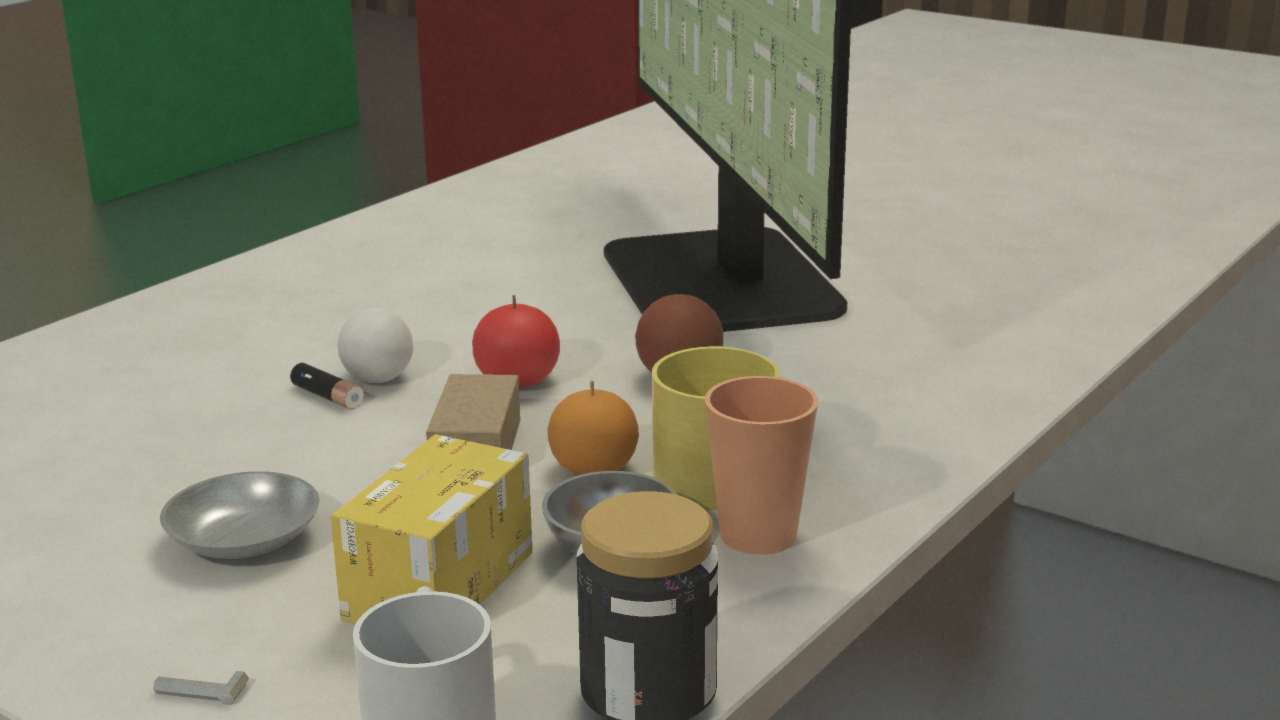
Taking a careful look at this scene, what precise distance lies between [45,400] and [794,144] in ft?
1.93

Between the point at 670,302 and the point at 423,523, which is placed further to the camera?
the point at 670,302

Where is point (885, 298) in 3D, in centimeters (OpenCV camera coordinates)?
(20.9, -5.2, 138.6)

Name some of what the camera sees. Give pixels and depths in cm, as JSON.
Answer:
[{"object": "box", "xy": [434, 526], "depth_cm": 89.6}, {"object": "cup", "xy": [760, 459], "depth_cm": 96.5}]

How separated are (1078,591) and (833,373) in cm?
99.1

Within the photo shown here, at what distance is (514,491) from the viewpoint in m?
0.97

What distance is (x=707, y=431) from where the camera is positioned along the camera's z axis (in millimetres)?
1029

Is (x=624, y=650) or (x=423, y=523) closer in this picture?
(x=624, y=650)

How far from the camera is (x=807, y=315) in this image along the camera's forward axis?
1333mm

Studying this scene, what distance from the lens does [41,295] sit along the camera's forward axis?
3.09 metres

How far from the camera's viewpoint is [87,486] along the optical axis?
3.577ft

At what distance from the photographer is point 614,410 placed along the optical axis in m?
1.07

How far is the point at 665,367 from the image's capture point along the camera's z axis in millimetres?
1079

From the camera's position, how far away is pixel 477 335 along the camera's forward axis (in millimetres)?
1207

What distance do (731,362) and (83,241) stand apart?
2.59 m

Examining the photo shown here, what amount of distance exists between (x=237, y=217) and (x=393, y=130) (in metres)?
0.71

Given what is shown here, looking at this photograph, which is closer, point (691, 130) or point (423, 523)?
point (423, 523)

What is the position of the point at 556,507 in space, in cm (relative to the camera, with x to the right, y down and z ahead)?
(-5.2, 9.2, 101.4)
